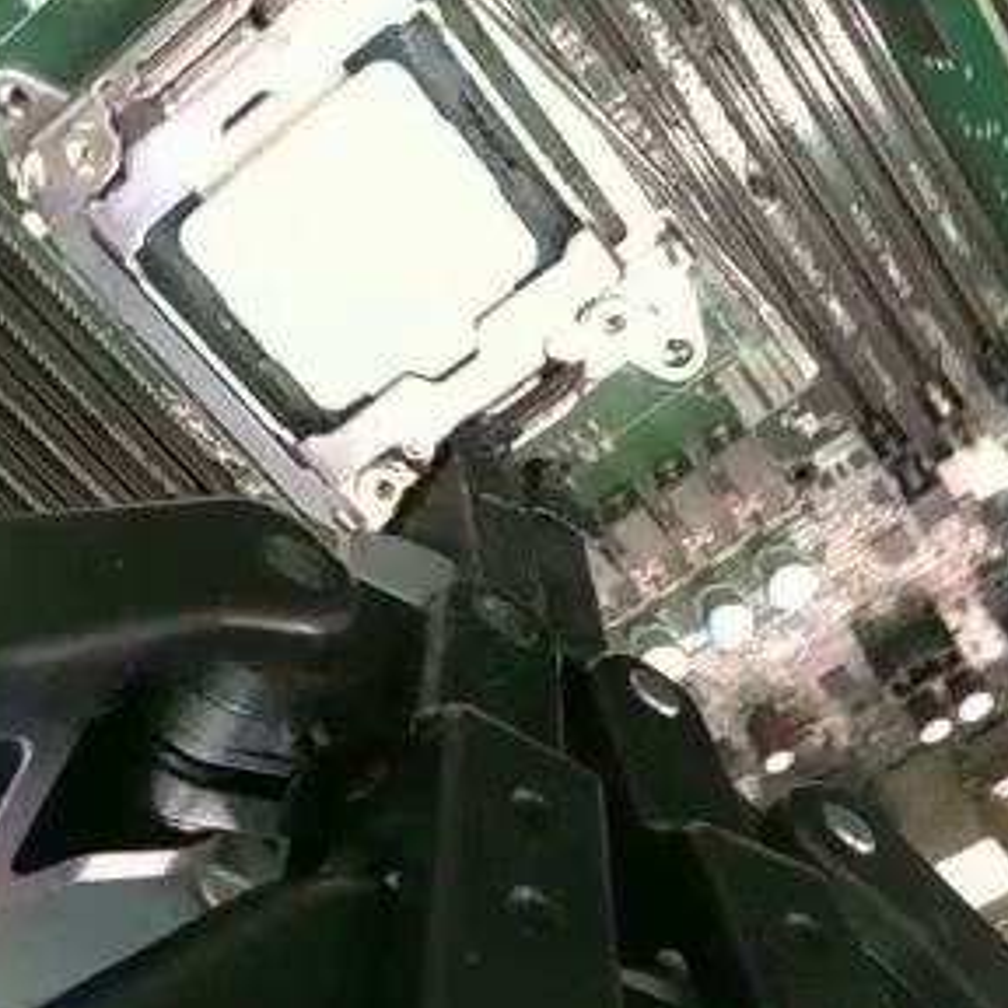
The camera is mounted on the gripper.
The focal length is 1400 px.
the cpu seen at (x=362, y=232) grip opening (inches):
1.7
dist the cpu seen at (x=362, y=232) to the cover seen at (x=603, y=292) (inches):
1.5
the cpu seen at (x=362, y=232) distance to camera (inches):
8.1
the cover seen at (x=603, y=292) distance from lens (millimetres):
215
